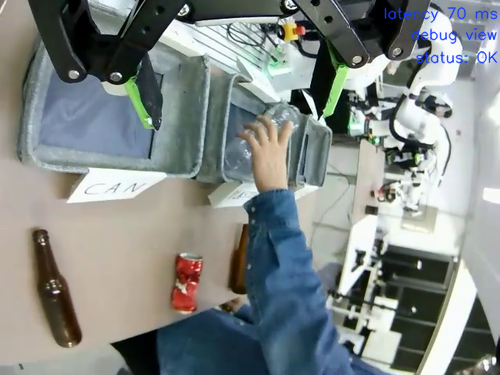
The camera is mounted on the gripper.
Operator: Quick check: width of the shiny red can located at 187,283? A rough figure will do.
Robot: Probably around 5 cm.
